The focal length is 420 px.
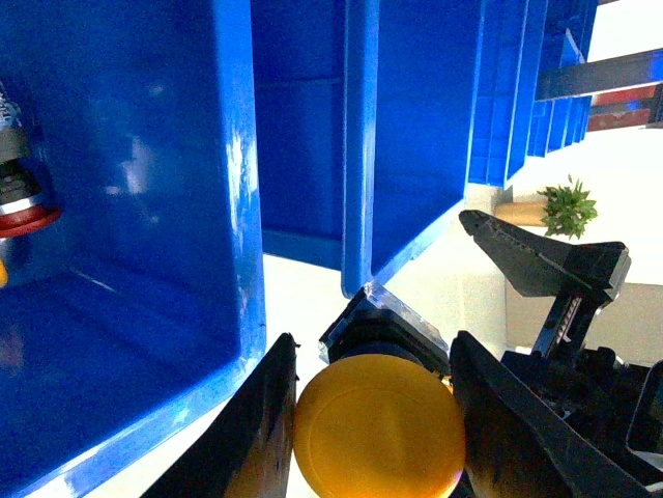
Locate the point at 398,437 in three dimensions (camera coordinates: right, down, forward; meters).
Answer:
(0.013, 0.036, 0.082)

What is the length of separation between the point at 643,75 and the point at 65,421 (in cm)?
108.2

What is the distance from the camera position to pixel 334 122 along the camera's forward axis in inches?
10.38

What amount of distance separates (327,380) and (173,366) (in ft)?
0.413

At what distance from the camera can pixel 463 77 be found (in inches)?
20.15

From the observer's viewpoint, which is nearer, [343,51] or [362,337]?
[362,337]

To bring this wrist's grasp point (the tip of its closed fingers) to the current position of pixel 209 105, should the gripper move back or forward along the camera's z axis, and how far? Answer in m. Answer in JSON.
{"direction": "forward", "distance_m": 0.061}

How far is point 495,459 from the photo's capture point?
0.076m

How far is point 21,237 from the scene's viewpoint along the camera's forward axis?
26.7 cm

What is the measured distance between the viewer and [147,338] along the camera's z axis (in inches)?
8.29

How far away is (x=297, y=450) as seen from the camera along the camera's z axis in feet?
0.282

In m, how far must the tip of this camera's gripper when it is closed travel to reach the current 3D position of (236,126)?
0.108

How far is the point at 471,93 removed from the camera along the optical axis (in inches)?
20.40

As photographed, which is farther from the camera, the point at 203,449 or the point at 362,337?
the point at 362,337

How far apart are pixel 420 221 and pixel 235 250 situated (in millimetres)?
300

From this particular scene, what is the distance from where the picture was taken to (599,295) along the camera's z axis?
0.199m

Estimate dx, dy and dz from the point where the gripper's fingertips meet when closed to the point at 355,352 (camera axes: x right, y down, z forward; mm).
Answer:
(-2, 4, 5)

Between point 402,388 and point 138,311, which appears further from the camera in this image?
point 138,311

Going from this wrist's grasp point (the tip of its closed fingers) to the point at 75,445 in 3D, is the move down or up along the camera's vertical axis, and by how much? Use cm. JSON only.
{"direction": "down", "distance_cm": 4.5}

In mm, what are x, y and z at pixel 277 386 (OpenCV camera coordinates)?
(-11, 26, 81)

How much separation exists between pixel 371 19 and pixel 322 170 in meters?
0.094

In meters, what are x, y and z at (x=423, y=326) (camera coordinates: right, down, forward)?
(0.029, 0.022, 0.128)

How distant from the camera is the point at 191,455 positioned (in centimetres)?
6.3

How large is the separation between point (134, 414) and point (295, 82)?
0.214m

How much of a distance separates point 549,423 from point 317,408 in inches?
1.68

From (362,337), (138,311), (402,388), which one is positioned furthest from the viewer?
(138,311)

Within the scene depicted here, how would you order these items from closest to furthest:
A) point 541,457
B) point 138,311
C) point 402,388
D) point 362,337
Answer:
point 541,457 < point 402,388 < point 362,337 < point 138,311
